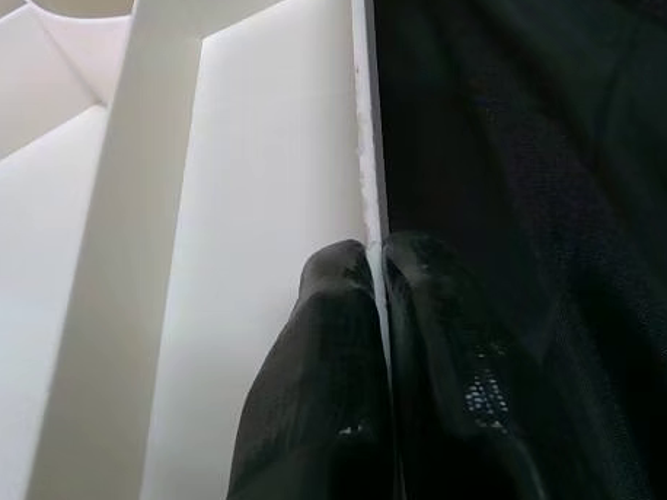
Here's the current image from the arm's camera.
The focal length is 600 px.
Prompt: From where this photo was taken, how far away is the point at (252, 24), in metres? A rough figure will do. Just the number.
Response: 0.22

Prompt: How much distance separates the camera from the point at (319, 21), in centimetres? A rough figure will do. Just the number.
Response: 21

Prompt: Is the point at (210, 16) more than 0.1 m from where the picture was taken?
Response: yes

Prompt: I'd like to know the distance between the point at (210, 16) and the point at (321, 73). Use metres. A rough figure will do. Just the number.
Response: 0.06

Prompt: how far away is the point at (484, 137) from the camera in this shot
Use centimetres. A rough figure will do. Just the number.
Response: 22

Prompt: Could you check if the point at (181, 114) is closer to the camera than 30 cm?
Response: yes

